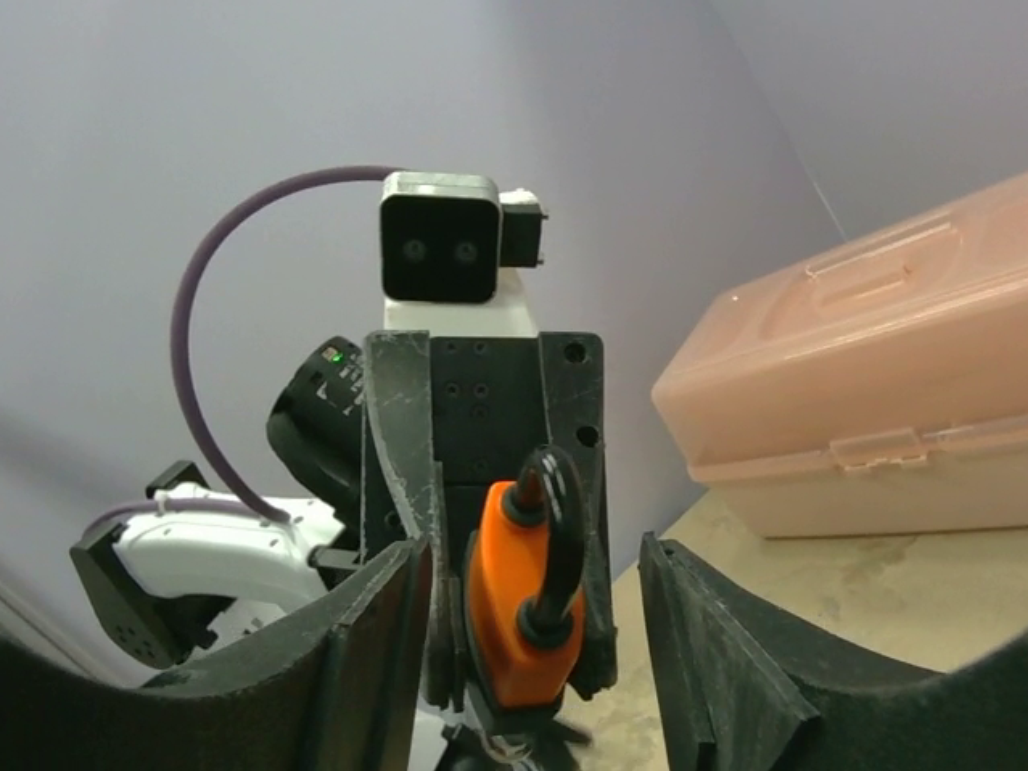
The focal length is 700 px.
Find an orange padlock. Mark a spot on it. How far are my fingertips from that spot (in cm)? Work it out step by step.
Where the fingertips would meet: at (537, 520), depth ≈ 14.8 cm
Orange padlock: at (526, 599), depth ≈ 13.4 cm
Ahead = object depth − fingertip depth = 13.4 − 14.8 = -1.4 cm
Right of the fingertips ≈ -0.2 cm
Down from the fingertips ≈ 1.3 cm
Straight-line distance = √(ahead² + right² + down²) = √((-1.4)² + (-0.2)² + 1.3²) = 1.9 cm
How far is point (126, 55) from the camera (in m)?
0.674
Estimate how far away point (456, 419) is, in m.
0.226
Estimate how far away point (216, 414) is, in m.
0.722
